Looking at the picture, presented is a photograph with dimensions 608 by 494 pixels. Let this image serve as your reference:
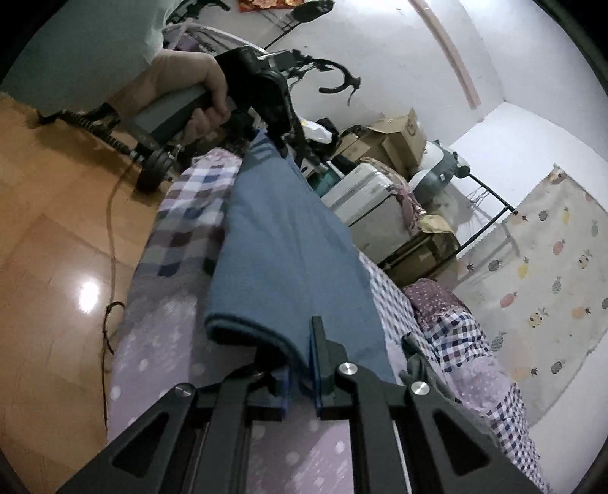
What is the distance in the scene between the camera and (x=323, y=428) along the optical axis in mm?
135

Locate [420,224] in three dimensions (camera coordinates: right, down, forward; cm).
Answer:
(66.9, -21.7, 116.3)

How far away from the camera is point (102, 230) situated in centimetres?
54.5

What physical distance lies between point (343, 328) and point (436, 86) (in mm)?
2166

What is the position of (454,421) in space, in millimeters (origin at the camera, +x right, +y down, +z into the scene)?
(46, 47, 46)

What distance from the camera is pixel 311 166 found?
1.275 meters

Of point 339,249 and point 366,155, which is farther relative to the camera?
point 366,155

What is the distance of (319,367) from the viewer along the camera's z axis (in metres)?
0.081

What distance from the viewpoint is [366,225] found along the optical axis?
1041 millimetres

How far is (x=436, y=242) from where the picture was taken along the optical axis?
46.60 inches

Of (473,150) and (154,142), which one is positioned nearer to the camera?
(154,142)

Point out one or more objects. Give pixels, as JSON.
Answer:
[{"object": "bed", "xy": [171, 227]}]

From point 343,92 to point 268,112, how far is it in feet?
4.864

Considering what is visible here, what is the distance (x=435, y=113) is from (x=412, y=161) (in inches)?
32.46

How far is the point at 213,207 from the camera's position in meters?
0.240

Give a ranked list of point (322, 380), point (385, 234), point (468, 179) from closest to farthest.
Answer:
point (322, 380), point (385, 234), point (468, 179)

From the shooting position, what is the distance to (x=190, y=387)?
66 mm

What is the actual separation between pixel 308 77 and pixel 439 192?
111.7 centimetres
